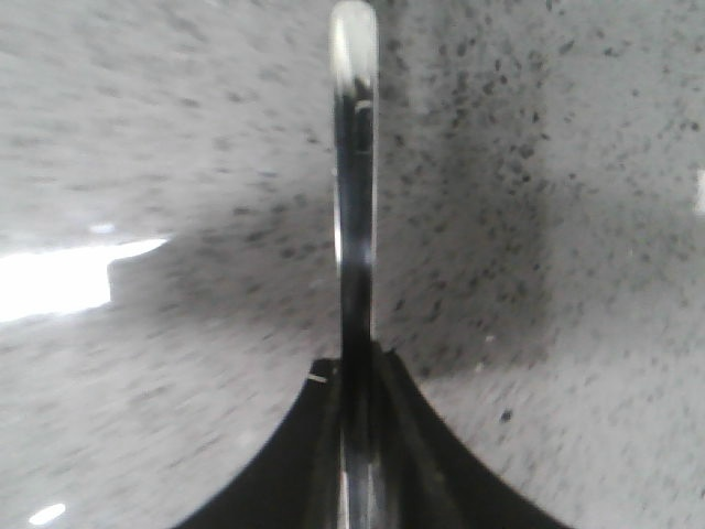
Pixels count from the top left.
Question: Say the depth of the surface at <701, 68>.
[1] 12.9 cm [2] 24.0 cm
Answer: [1]

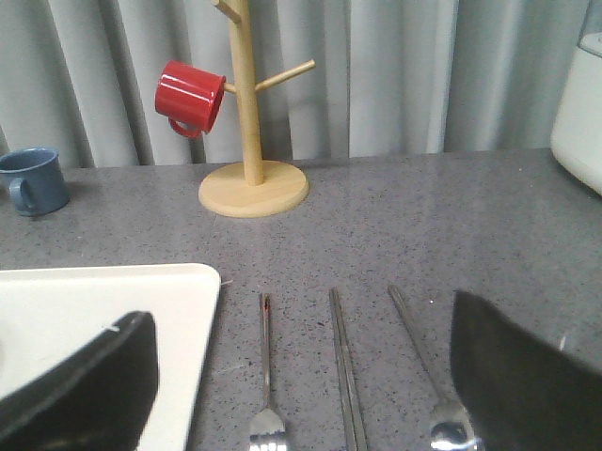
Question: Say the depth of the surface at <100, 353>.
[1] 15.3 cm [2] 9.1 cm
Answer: [2]

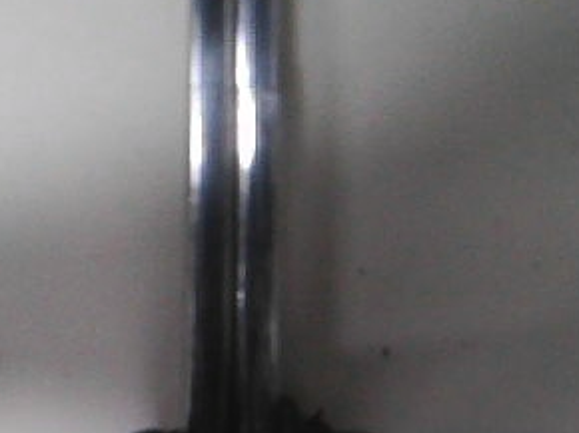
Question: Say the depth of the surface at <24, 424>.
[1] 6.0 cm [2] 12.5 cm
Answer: [2]

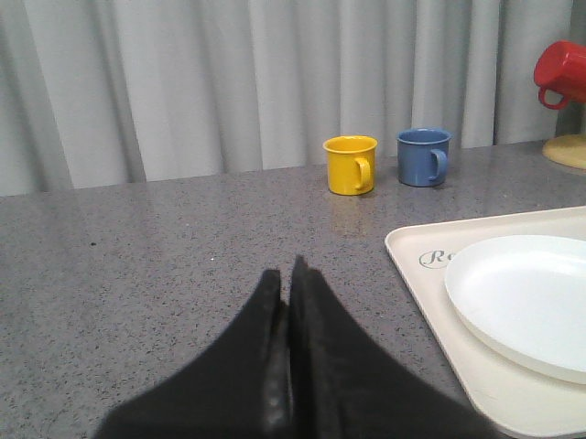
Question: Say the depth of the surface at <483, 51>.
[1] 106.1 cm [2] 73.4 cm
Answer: [2]

